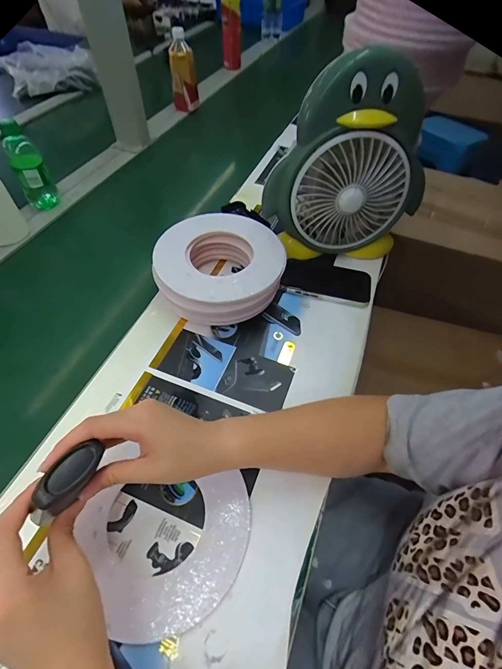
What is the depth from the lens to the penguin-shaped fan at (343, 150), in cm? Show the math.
Opposite edges: (343, 53), (343, 253)
Actual size across the view ≈ 32.9 cm
Apparent size = 253 - 53 = 200 px
Focal length ≈ 330 px
Distance from the camera = focal length · actual size / apparent size = 330 · 32.9 / 200 = 54.3 cm
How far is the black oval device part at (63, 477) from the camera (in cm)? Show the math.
Opposite edges: (101, 442), (32, 519)
Actual size across the view ≈ 7.7 cm
Apparent size = √((101 - 32)² + (519 - 442)²) = 103 px
Distance from the camera = focal length · actual size / apparent size = 330 · 7.7 / 103 = 24.7 cm
